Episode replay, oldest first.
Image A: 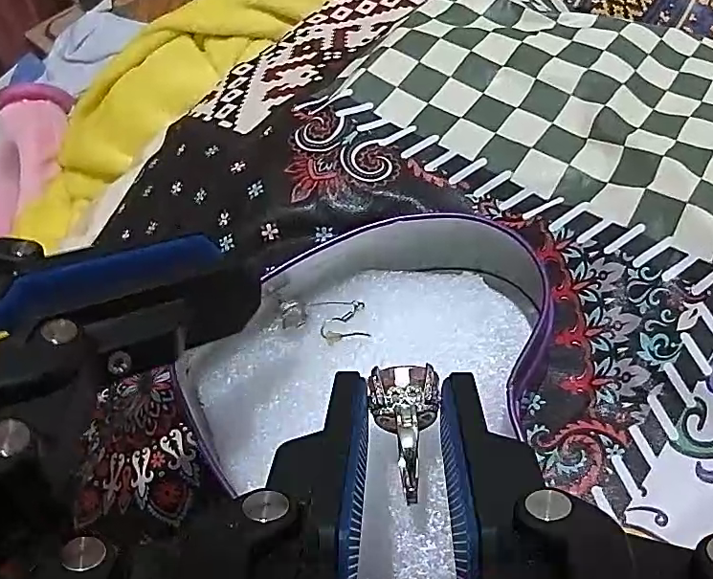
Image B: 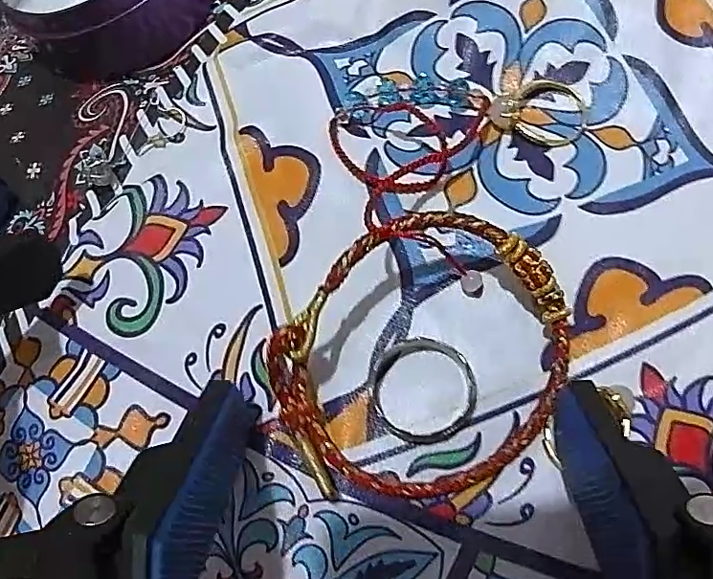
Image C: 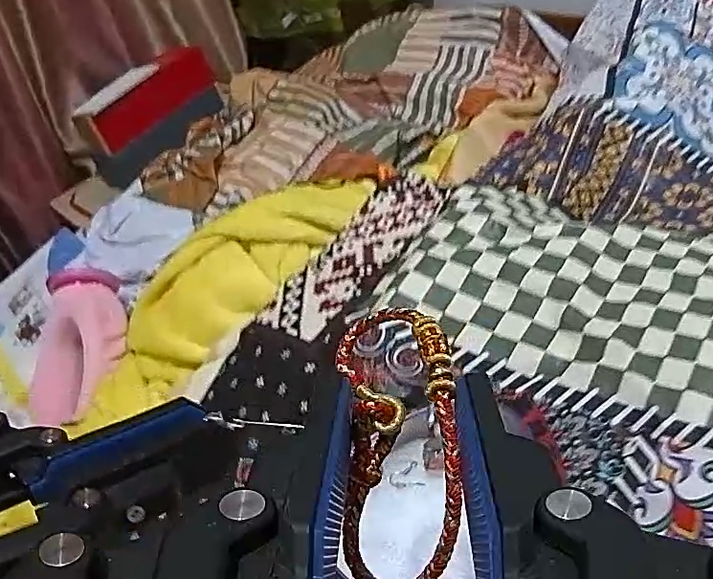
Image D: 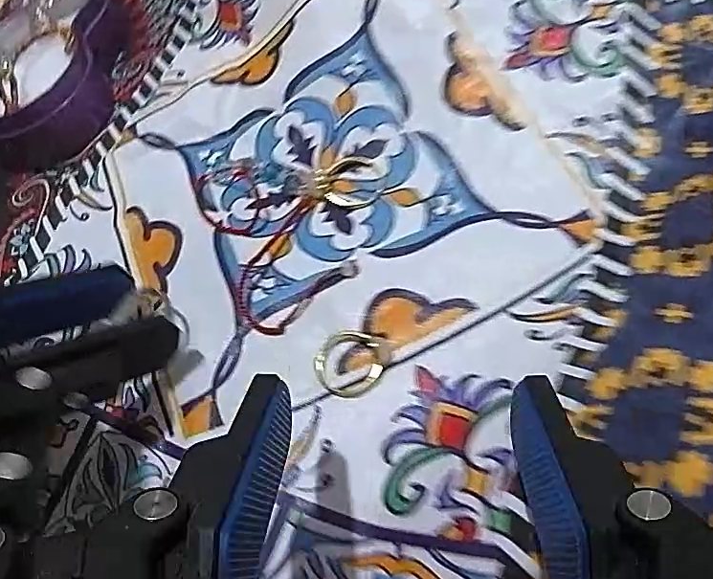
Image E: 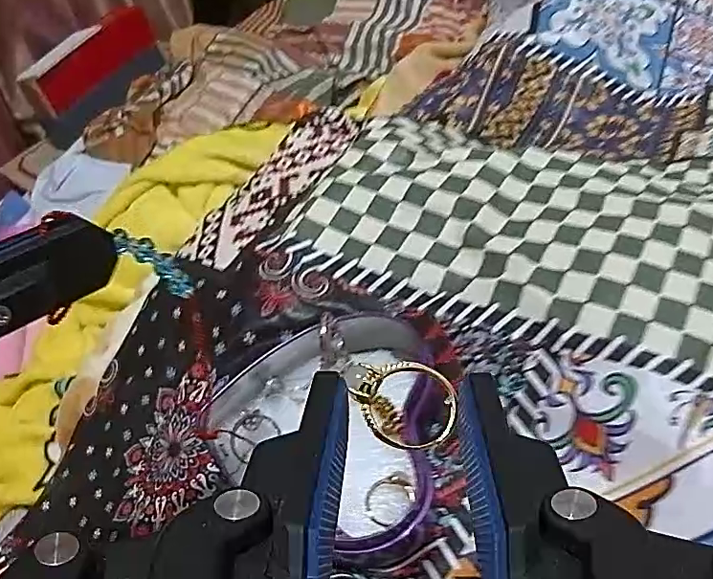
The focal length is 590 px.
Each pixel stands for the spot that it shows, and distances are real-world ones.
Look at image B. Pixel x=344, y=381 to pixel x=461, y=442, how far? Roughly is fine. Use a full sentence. distance from pixel x=344, y=381 to pixel x=461, y=442 is roughly 1 in
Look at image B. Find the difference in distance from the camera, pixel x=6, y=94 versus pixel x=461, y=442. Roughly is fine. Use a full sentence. The distance from the camera to pixel x=6, y=94 exceeds that to pixel x=461, y=442 by 3 in.
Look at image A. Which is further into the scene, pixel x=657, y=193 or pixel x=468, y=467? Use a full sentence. Between pixel x=657, y=193 and pixel x=468, y=467, the object deeper in the scene is pixel x=657, y=193.
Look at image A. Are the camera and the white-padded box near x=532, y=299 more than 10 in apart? no
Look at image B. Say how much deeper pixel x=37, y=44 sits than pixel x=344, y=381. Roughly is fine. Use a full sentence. The extra depth of pixel x=37, y=44 over pixel x=344, y=381 is 2 in.
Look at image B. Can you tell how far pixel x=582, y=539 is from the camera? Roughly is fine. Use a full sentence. The range from the camera to pixel x=582, y=539 is 4 in.
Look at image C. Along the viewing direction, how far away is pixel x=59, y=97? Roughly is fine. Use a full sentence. The distance between the lens and pixel x=59, y=97 is 58 in.
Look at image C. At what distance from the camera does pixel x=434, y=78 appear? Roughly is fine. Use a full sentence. Relative to the camera, pixel x=434, y=78 sits at a depth of 35 in.
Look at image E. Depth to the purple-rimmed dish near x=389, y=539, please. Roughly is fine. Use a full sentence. The estimated depth of the purple-rimmed dish near x=389, y=539 from the camera is 8 in.
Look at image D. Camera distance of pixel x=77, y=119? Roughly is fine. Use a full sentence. The picture puts pixel x=77, y=119 at a depth of 9 in.
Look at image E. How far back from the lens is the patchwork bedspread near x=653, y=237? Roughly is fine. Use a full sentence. Relative to the camera, the patchwork bedspread near x=653, y=237 sits at a depth of 10 in.
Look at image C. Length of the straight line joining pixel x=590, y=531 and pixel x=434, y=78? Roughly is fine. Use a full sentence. Pixel x=590, y=531 and pixel x=434, y=78 sit about 36 in from each other.
